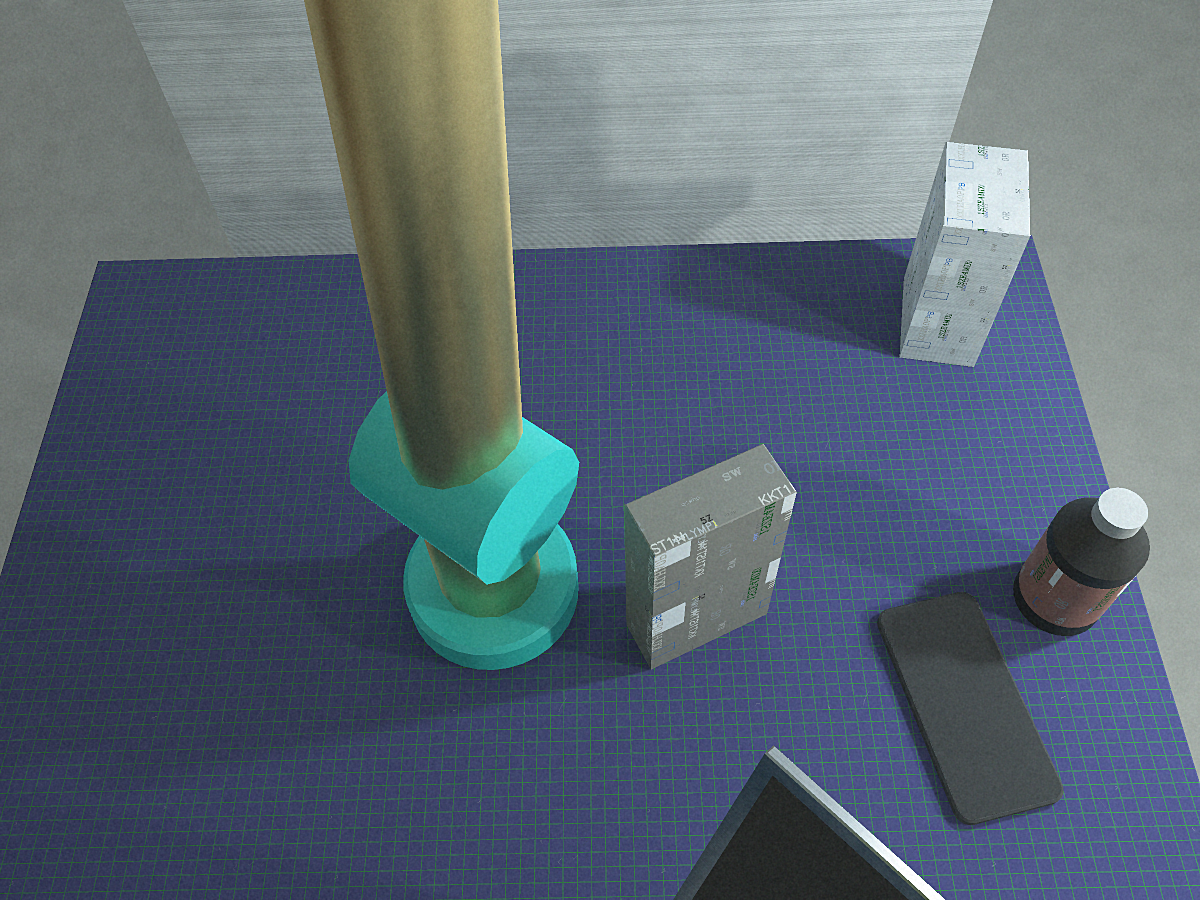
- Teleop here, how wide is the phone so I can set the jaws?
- ~7.6 cm.
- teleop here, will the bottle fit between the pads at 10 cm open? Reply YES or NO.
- YES.
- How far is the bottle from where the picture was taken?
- ~71.2 cm.
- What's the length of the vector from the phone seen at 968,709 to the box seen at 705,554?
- ~23.6 cm.
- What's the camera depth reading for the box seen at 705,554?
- ~66.4 cm.
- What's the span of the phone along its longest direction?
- ~15.4 cm.
